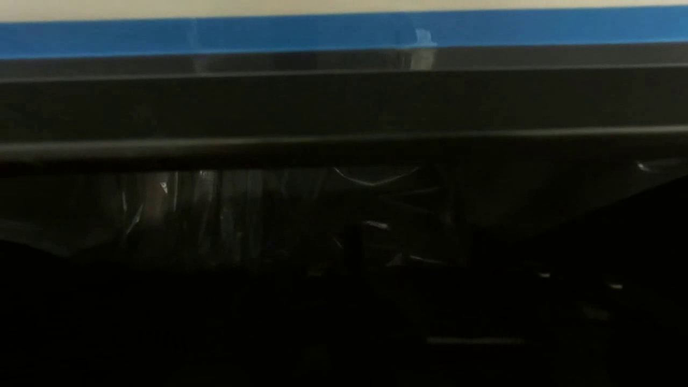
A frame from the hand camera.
* **camera depth of the point at 91,75:** 0.102 m
* **the point at 589,86 distance to camera:** 0.103 m
* **nearer the camera, the point at 480,136 or the point at 287,258:** the point at 480,136
